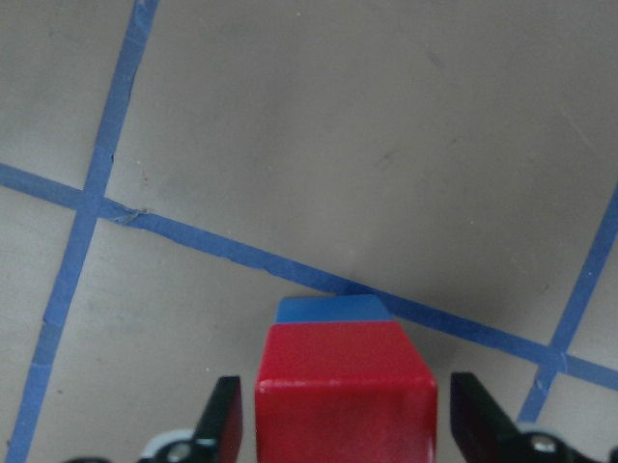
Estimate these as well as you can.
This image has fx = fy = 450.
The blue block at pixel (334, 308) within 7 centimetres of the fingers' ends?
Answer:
Yes.
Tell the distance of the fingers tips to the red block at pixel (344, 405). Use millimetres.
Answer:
It measures 36 millimetres.
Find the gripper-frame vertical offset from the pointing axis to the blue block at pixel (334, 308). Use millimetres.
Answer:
Go 21 millimetres up.
